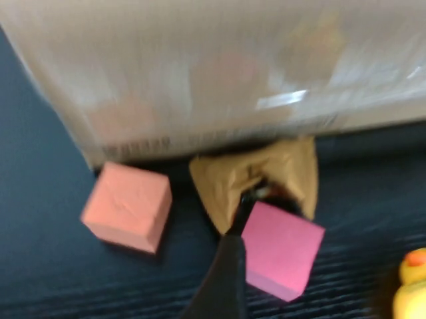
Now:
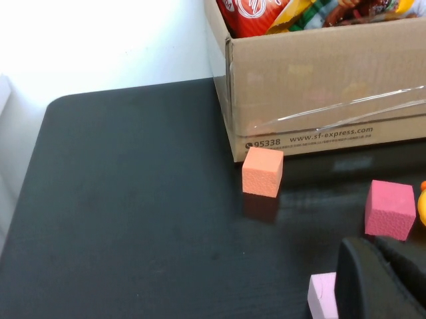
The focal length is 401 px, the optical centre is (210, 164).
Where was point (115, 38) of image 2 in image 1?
out of view
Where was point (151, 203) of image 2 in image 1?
out of view
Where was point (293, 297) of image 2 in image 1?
out of view
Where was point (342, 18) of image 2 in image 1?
out of view
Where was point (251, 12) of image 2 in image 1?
out of view
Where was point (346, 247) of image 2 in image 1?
on the gripper
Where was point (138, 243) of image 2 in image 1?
out of view
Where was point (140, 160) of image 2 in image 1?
out of view
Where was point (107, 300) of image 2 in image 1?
out of view
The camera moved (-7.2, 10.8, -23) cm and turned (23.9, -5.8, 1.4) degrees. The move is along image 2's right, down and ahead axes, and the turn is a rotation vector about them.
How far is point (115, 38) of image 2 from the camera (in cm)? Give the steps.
Match in image 1: out of view, so can't triangulate
Estimated depth: about 61.5 cm
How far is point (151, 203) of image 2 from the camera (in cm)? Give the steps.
Match in image 1: out of view, so can't triangulate
Estimated depth: about 45.5 cm
